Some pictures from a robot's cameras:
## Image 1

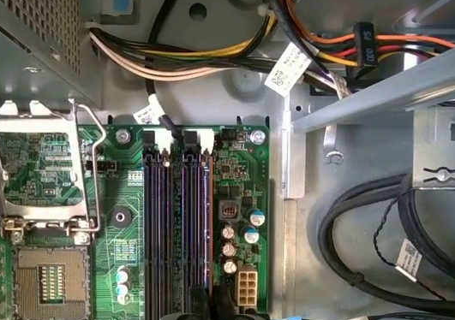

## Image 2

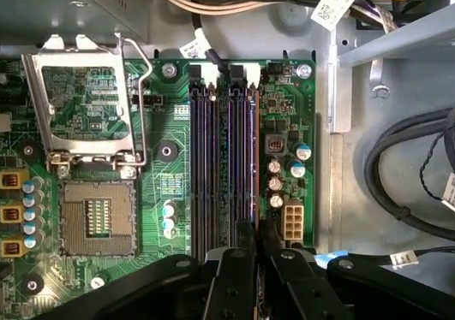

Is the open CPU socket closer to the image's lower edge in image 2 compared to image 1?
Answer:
no
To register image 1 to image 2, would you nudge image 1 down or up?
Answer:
up
